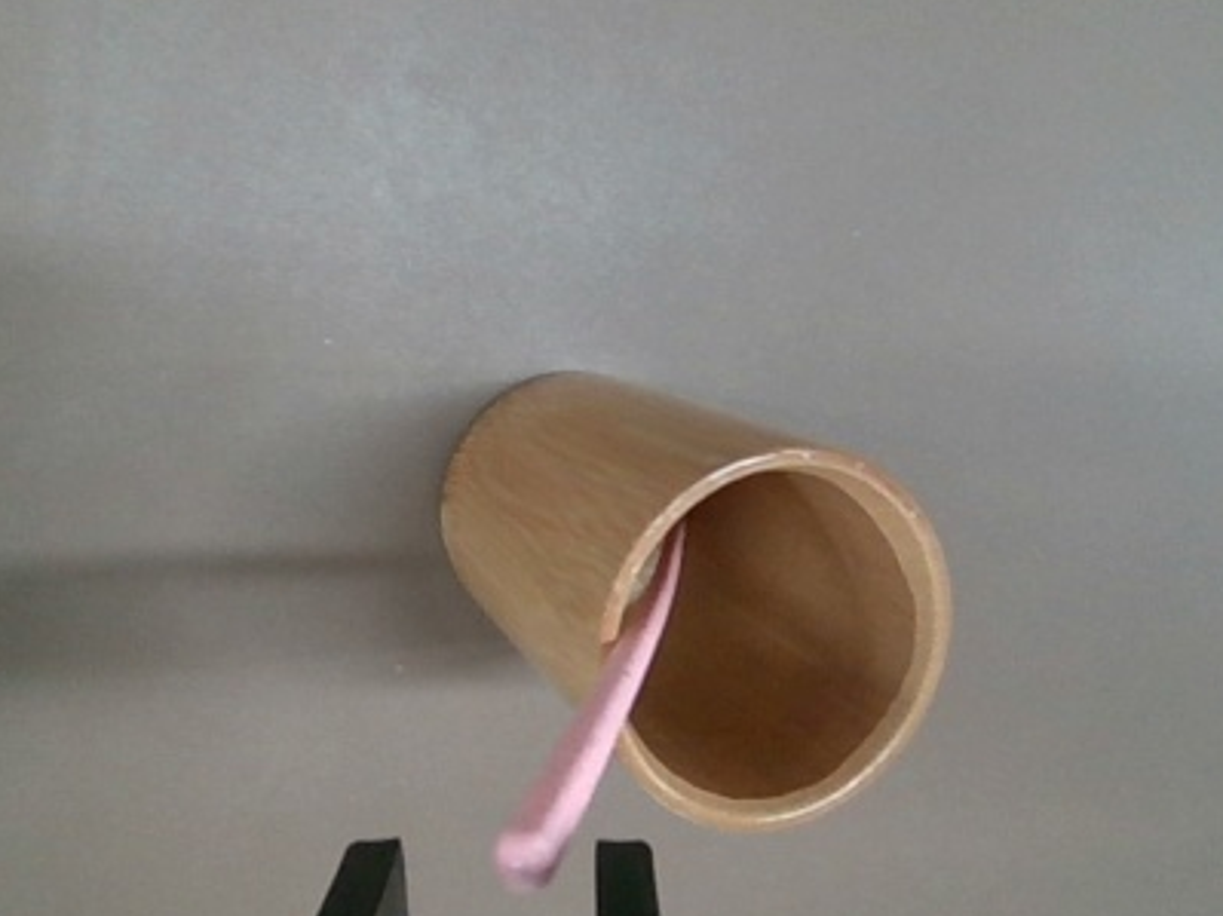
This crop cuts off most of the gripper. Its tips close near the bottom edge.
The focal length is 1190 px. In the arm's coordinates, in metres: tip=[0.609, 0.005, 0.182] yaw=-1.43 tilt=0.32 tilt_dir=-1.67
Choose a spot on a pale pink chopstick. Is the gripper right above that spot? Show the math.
Pale pink chopstick: at (531, 844)
Where the gripper would land: (491, 888)
Offset right in the image: about 0.006 m
Offset up in the image: about 0.006 m
Image right, in the arm's axes = (cos(yaw), sin(yaw)) = (cos(-1.43), sin(-1.43)) = (0.140, -0.990)
Image up, in the arm's axes = (-sin(yaw), cos(yaw)) = (0.990, 0.140)
Move = offset right * image right + offset up * image up = 0.006 * (0.140, -0.990) + 0.006 * (0.990, 0.140) = (0.007, -0.005) m
Target = tip + move = (0.609, 0.005) + (0.007, -0.005) = (0.616, 0.000) m
Length of the move = sqrt(0.007^2 + (-0.005)^2) = 0.009 m
Lined up (within 0.02 m)? 0.009 < 0.02, so yes
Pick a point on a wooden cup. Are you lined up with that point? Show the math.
Wooden cup: at (798, 666)
Where the gripper would land: (491, 888)
Offset right in the image: about 0.098 m
Offset up in the image: about -0.010 m (measured parallel to the ground, though from here the point appears above the landing spot)
Image right, in the arm's axes = (cos(yaw), sin(yaw)) = (cos(-1.43), sin(-1.43)) = (0.140, -0.990)
Image up, in the arm's axes = (-sin(yaw), cos(yaw)) = (0.990, 0.140)
Move = offset right * image right + offset up * image up = 0.098 * (0.140, -0.990) + (-0.010) * (0.990, 0.140) = (0.004, -0.098) m
Target = tip + move = (0.609, 0.005) + (0.004, -0.098) = (0.613, -0.093) m
Length of the move = sqrt(0.004^2 + (-0.098)^2) = 0.098 m
Lined up (within 0.02 m)? 0.098 >= 0.02, so no
